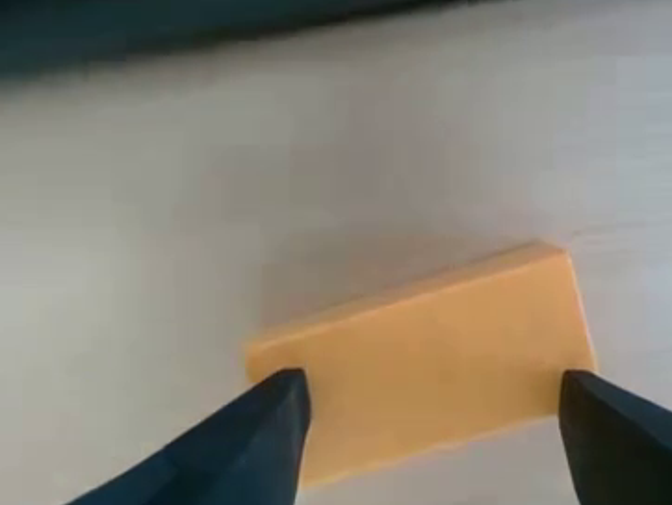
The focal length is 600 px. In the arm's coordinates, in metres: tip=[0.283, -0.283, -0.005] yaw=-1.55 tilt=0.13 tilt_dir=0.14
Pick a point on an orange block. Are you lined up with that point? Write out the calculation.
Orange block: at (424, 361)
Going straight down, the gripper lands at: (437, 401)
Error right in the picture ≈ -0.003 m
Error up in the picture ≈ 0.009 m
Picture right, in the arm's axes = (cos(yaw), sin(yaw)) = (cos(-1.55), sin(-1.55)) = (0.021, -1.000)
Picture up, in the arm's axes = (-sin(yaw), cos(yaw)) = (1.000, 0.021)
Move = error right × picture right + error up × picture up = -0.003 × (0.021, -1.000) + 0.009 × (1.000, 0.021) = (0.009, 0.003) m
New position = tip + move = (0.283, -0.283) + (0.009, 0.003) = (0.292, -0.280) m
Length of the move = √(0.009² + 0.003²) = 0.009 m
Lined up (within 0.02 m)? 0.009 < 0.02, so yes
